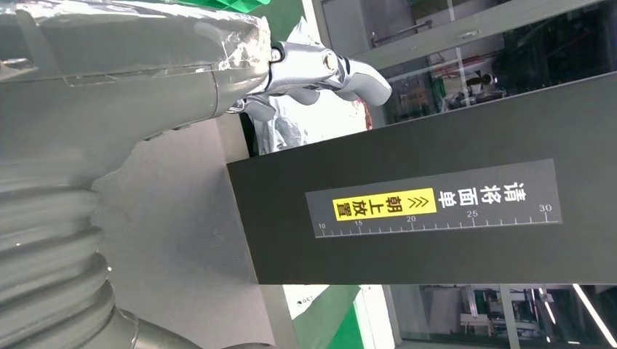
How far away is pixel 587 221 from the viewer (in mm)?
210

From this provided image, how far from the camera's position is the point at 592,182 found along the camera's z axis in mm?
205

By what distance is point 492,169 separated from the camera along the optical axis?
22.9 centimetres

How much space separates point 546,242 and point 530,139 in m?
0.076

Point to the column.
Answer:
(436, 211)

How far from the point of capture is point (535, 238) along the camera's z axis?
0.225m

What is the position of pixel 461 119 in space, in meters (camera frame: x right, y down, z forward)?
(0.113, -0.043, 0.232)

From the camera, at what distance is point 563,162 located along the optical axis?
210mm

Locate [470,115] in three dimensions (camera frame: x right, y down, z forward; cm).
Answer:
(11.8, -4.5, 22.9)

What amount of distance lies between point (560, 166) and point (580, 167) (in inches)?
0.43

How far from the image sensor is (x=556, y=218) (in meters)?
0.218

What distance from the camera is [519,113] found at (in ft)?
0.706

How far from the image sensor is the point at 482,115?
226 mm
